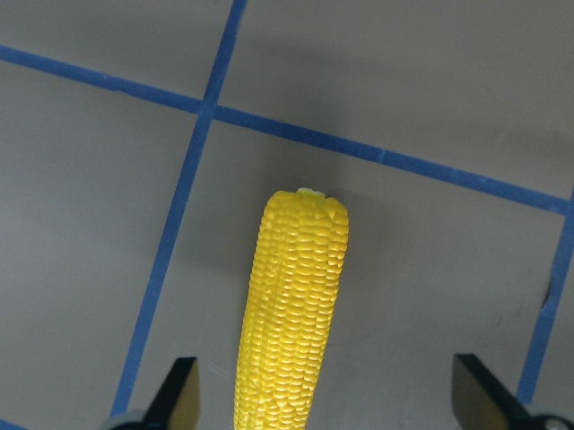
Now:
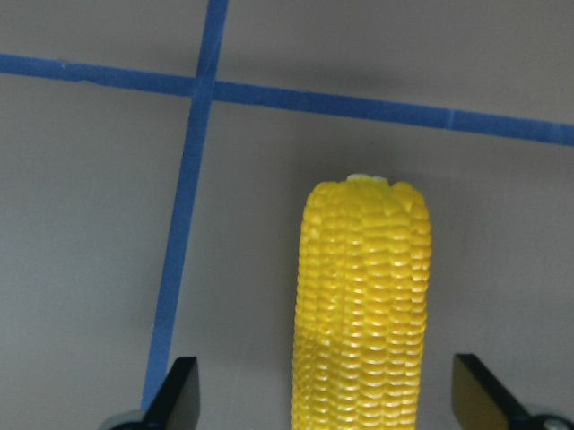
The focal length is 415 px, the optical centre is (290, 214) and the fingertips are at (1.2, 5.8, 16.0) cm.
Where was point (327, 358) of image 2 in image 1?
[265, 309]
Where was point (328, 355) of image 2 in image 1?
[266, 307]
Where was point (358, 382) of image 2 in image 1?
[283, 326]
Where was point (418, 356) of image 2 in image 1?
[326, 316]
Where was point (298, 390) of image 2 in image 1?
[244, 329]
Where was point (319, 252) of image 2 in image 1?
[269, 238]
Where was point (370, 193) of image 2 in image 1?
[308, 202]
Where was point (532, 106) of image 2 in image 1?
[440, 154]
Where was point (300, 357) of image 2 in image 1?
[249, 308]
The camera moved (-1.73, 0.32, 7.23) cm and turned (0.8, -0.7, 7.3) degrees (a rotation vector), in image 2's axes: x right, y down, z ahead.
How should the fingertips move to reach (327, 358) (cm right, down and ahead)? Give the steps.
Match in image 1: (265, 309)
Lens distortion: small
Without the rotation = (265, 309) rotated by (-0.8, 0.7, -7.3) degrees = (283, 317)
Parallax in x = 283 - 327 = -44 px
Pixels from centre = 283 - 290 = -7 px
Depth = (focal length * move right - pixels from centre * move ahead) / parallax = (415 * (-1.73) - (-7) * 7.23) / (-44) = (-717.95 - (-50.61)) / (-44) = -667.34 / (-44) = 15.2 cm
Right of the camera = (x - centre x) * depth / focal length = (327 - 290) * 15.2 / 415 = 1.4 cm
Down from the camera = (y - centre y) * depth / focal length = (358 - 214) * 15.2 / 415 = 5.3 cm
Offset = (right, down, depth) - fingertips = (1.4, 5.3, 15.2) - (1.2, 5.8, 16.0) = (0.2, -0.5, -0.8) cm
Is that point where the fingertips would close? yes
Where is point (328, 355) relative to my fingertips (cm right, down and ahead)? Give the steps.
Match in image 1: (266, 307)
Lens distortion: small
Without the rotation = (266, 307) rotated by (-0.8, 0.7, -7.3) degrees = (283, 315)
Parallax in x = 283 - 328 = -45 px
Pixels from centre = 283 - 290 = -7 px
Depth = (focal length * move right - pixels from centre * move ahead) / parallax = (415 * (-1.73) - (-7) * 7.23) / (-45) = (-717.95 - (-50.61)) / (-45) = -667.34 / (-45) = 14.8 cm
Right of the camera = (x - centre x) * depth / focal length = (328 - 290) * 14.8 / 415 = 1.4 cm
Down from the camera = (y - centre y) * depth / focal length = (355 - 214) * 14.8 / 415 = 5.0 cm
Offset = (right, down, depth) - fingertips = (1.4, 5.0, 14.8) - (1.2, 5.8, 16.0) = (0.2, -0.8, -1.2) cm
Is that point where the fingertips would close? yes
